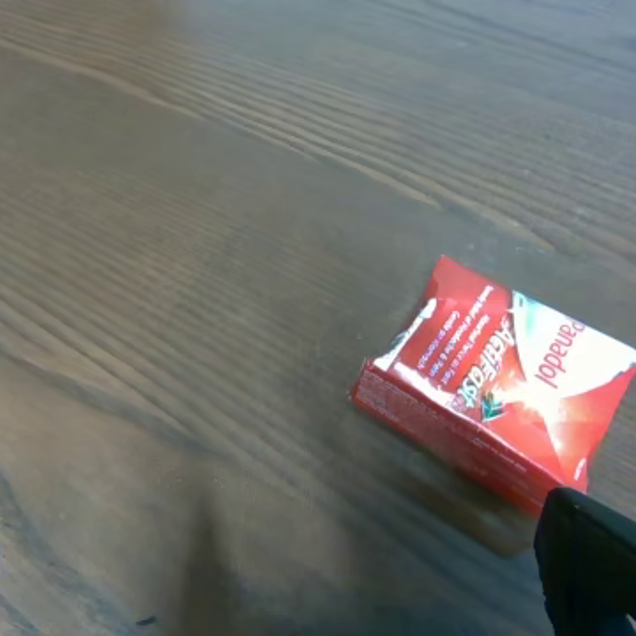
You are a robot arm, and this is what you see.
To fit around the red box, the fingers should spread 8 cm.
